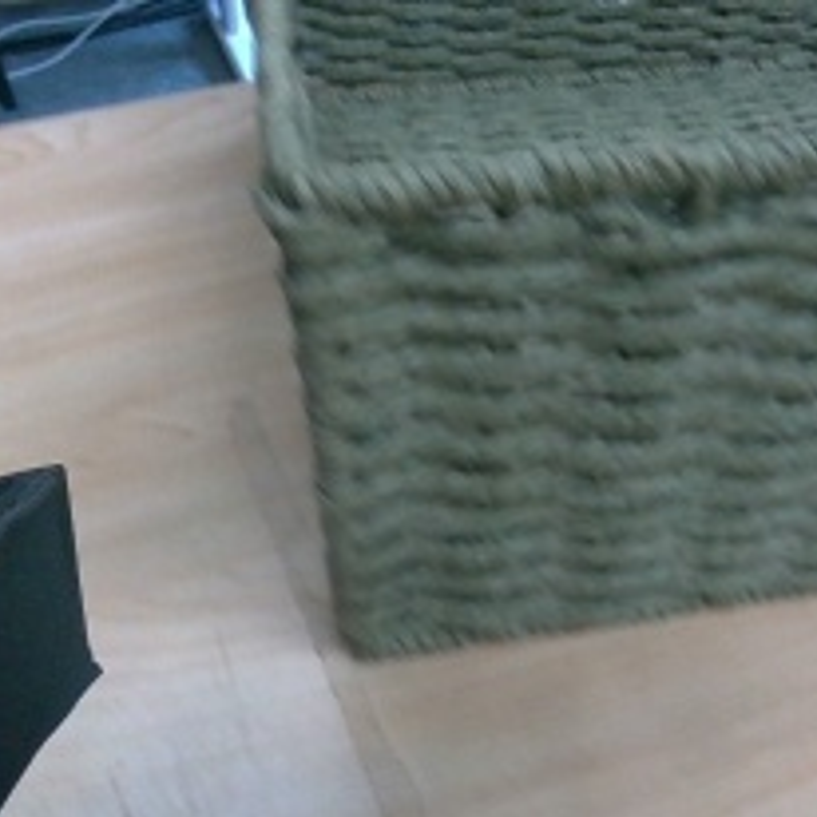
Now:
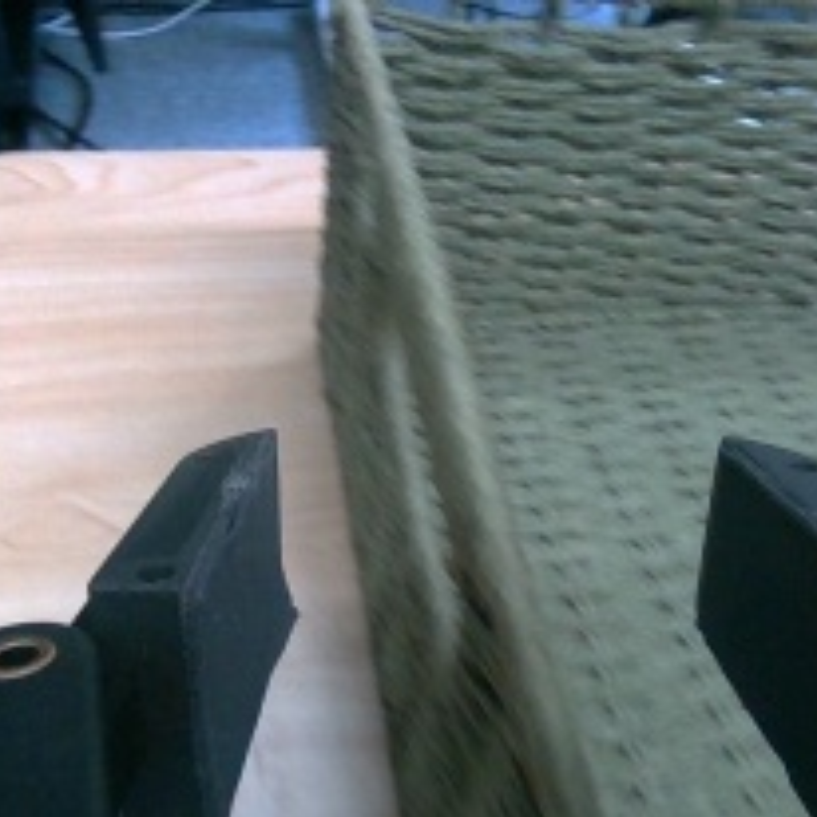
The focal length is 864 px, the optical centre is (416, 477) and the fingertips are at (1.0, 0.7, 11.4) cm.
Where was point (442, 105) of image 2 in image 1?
out of view
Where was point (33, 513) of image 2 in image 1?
[103, 433]
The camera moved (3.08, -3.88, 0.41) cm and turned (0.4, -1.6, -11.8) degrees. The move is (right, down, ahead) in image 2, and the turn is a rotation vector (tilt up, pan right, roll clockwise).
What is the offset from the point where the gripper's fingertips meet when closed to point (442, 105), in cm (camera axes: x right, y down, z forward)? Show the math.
In image 1: out of view, so can't triangulate
Depth by eye ≈ 25.6 cm
Right of the camera = (x − centre x) × depth ÷ focal length = (442 − 416) × 25.6 ÷ 864 = 0.8 cm
Down from the camera = (y − centre y) × depth ÷ focal length = (105 − 477) × 25.6 ÷ 864 = -11.0 cm
Offset = (right, down, depth) − fingertips = (0.8, -11.0, 25.6) − (1.0, 0.7, 11.4) = (-0.2, -11.7, 14.2) cm
Between the fingers? no
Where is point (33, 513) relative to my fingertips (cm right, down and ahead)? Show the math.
In image 1: (103, 433)
Lens distortion: small
Corrected for the turn = (103, 433) rotated by (-0.4, 1.6, 11.8) degrees = (145, 379)
Disparity in y = 379 − 513 = -134 px
Pixels from centre = 379 − 477 = -98 px
Depth = (focal length × move down − pixels from centre × move ahead) ÷ disparity = (864 × (-3.88) − (-98) × 0.41) ÷ (-134) = (-3352.32 − (-40.18)) ÷ (-134) = -3312.14 ÷ (-134) = 24.7 cm
Right of the camera = (x − centre x) × depth ÷ focal length = (33 − 416) × 24.7 ÷ 864 = -10.9 cm
Down from the camera = (y − centre y) × depth ÷ focal length = (513 − 477) × 24.7 ÷ 864 = 1.0 cm
Offset = (right, down, depth) − fingertips = (-10.9, 1.0, 24.7) − (1.0, 0.7, 11.4) = (-11.9, 0.3, 13.3) cm
Between the fingers? no
